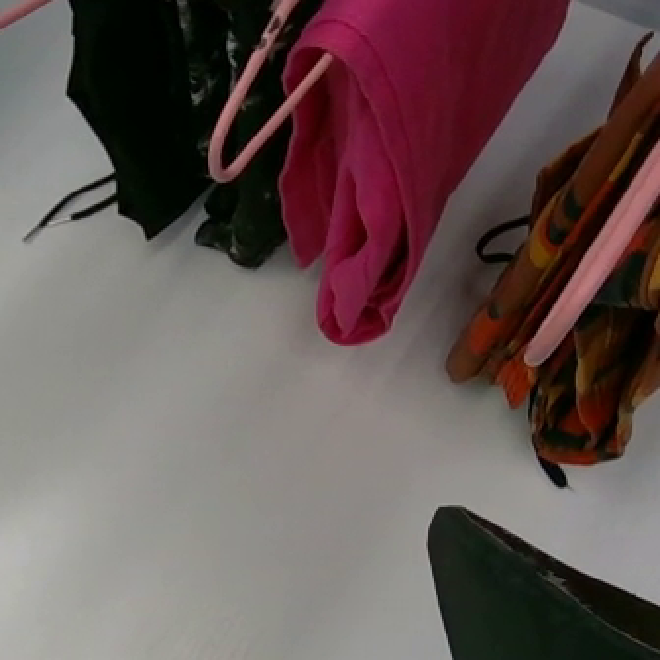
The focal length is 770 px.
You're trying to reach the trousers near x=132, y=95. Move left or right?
Left, no doubt.
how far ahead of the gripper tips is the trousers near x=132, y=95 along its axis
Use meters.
Estimated 0.331 m.
